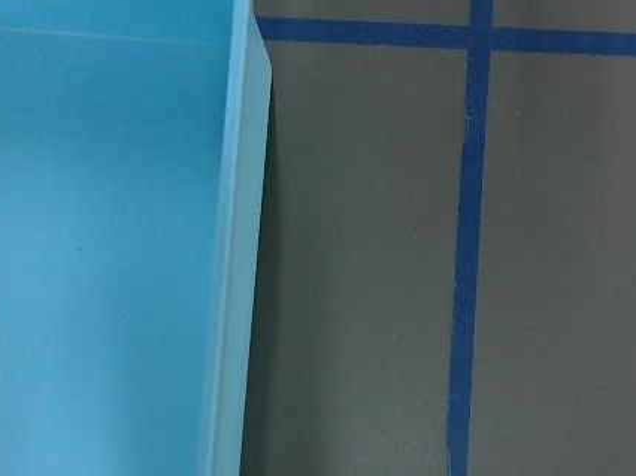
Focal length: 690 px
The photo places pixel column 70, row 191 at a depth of thirty-two centimetres.
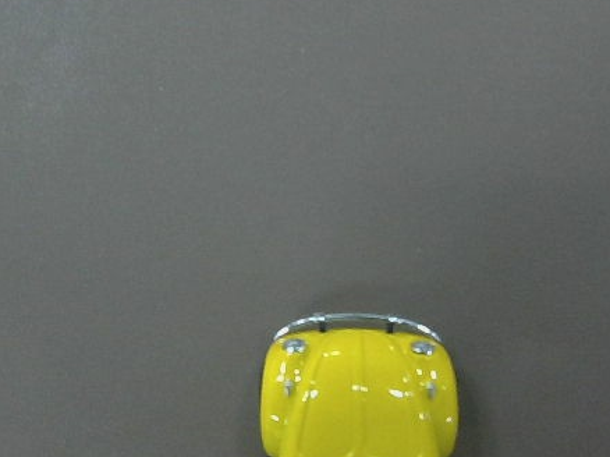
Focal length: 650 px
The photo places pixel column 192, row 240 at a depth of eighteen centimetres.
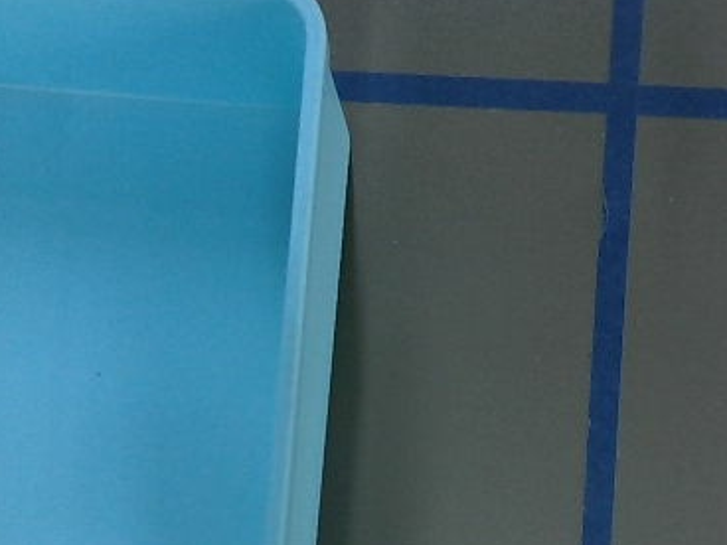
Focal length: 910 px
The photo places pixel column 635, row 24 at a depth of thirty-one centimetres.
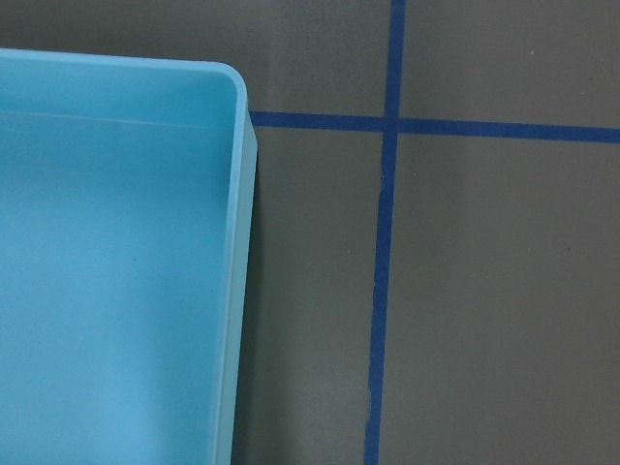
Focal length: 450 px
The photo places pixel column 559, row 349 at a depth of thirty-one centimetres.
